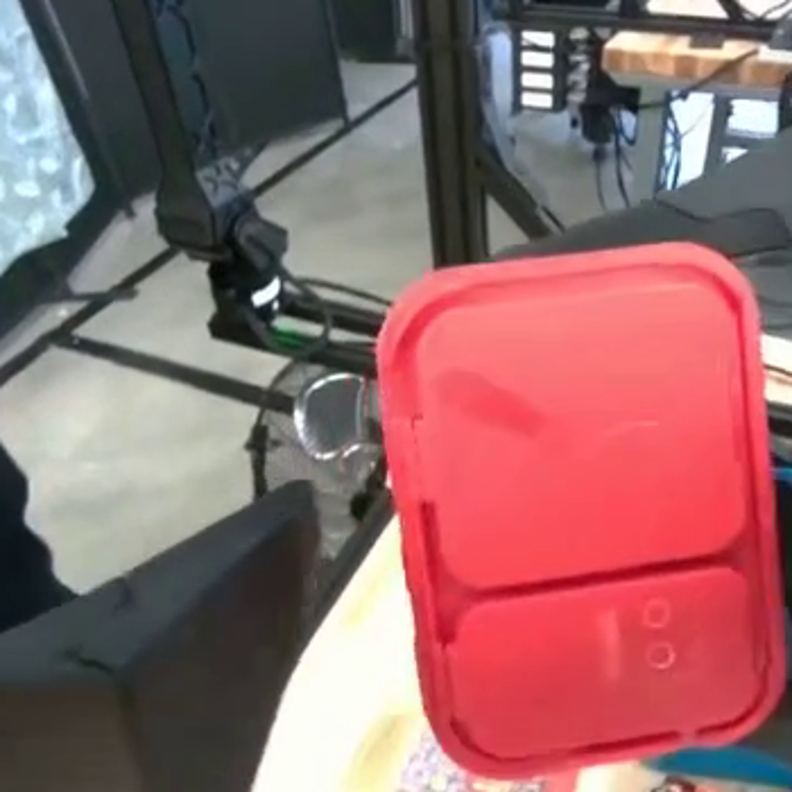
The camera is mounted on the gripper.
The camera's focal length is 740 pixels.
Q: Please tell me how far I should go up or down in the gripper's own frame to center on the red lid near (573, 408). Use cm.
A: Moving 2.4 cm up aligns it.
